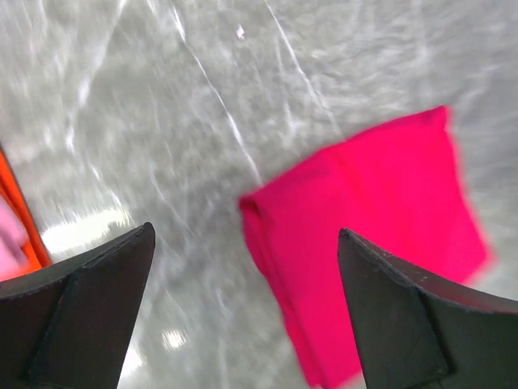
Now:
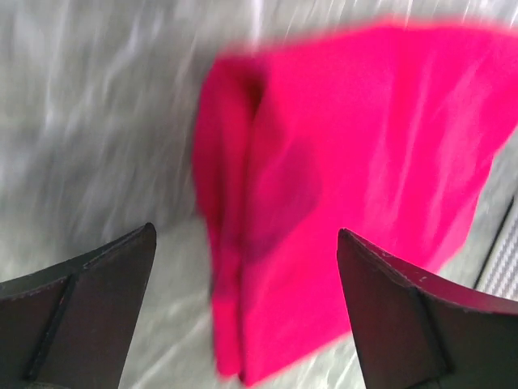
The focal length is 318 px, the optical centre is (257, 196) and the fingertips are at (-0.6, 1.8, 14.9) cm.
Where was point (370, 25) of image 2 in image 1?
[316, 151]
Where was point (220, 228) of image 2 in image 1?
[272, 277]
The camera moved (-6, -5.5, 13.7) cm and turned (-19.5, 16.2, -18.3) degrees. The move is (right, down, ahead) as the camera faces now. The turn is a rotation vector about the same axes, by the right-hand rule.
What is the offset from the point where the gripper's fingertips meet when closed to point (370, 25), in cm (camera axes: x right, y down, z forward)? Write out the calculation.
In image 1: (316, 151)
Lens distortion: small
Without the rotation = (316, 151) rotated by (19.5, -16.2, 18.3) degrees = (258, 42)
Parallax in x = 258 - 370 = -112 px
Pixels from centre = 258 - 257 = 1 px
Depth = (focal length · move right - pixels from centre · move ahead) / parallax = (318 · (-6) - 1 · 13.7) / (-112) = (-1908 - 13.7) / (-112) = -1921.7 / (-112) = 17.2 cm
Right of the camera = (x - centre x) · depth / focal length = (370 - 257) · 17.2 / 318 = 6.1 cm
Down from the camera = (y - centre y) · depth / focal length = (25 - 196) · 17.2 / 318 = -9.2 cm
From the fingertips = (right, down, depth) - fingertips = (6.1, -9.2, 17.2) - (-0.6, 1.8, 14.9) = (6.7, -11.0, 2.3) cm
Would the fingertips close on that exact spot? no
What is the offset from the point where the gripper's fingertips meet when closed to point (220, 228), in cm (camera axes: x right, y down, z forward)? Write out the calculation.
In image 1: (272, 277)
Lens distortion: small
Without the rotation = (272, 277) rotated by (19.5, -16.2, 18.3) degrees = (173, 155)
Parallax in y = 155 - 228 = -73 px
Pixels from centre = 155 - 196 = -41 px
Depth = (focal length · move down - pixels from centre · move ahead) / parallax = (318 · (-5.5) - (-41) · 13.7) / (-73) = (-1749 - (-561.7)) / (-73) = -1187.3 / (-73) = 16.3 cm
Right of the camera = (x - centre x) · depth / focal length = (220 - 257) · 16.3 / 318 = -1.9 cm
Down from the camera = (y - centre y) · depth / focal length = (228 - 196) · 16.3 / 318 = 1.6 cm
From the fingertips = (right, down, depth) - fingertips = (-1.9, 1.6, 16.3) - (-0.6, 1.8, 14.9) = (-1.3, -0.2, 1.4) cm
Would the fingertips close on that exact spot? maybe
